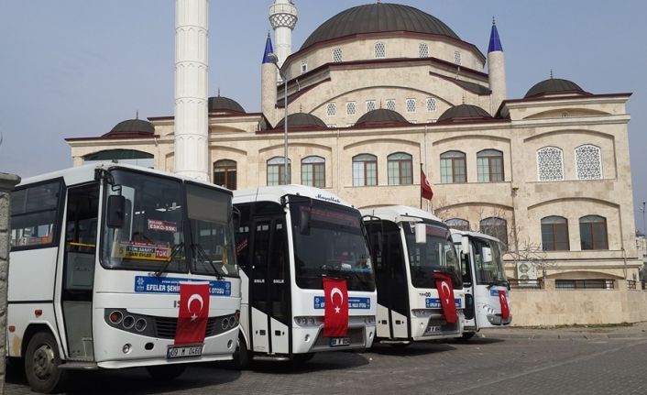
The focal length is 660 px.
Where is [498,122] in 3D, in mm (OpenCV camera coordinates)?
(10285, -4427, 38812)

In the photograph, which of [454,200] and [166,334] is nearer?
[166,334]

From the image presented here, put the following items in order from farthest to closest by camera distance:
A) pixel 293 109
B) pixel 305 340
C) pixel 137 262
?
pixel 293 109 → pixel 305 340 → pixel 137 262

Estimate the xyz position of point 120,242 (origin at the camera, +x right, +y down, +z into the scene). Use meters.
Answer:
(-2.41, 0.53, 7.84)

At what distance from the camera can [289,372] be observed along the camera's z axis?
35.3 feet

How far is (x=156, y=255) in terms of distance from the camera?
8.13 m

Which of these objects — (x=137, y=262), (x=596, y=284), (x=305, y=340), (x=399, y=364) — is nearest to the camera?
(x=137, y=262)

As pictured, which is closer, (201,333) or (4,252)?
(4,252)

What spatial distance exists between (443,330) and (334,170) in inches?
1026

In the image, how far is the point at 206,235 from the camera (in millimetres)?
8812

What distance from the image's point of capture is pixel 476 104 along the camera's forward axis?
1751 inches

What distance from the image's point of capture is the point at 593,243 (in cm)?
3709

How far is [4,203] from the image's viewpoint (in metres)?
5.52

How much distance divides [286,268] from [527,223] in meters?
29.9

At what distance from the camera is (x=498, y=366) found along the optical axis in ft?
37.5

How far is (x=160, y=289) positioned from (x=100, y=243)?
35.8 inches

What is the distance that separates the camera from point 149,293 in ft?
25.9

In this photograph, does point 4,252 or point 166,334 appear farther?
point 166,334

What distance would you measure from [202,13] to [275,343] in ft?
97.4

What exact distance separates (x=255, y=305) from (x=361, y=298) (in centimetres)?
178

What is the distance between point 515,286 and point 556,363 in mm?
14493

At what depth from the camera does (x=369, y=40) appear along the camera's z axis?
47375mm

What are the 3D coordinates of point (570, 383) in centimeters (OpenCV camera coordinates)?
(334, 251, 891)
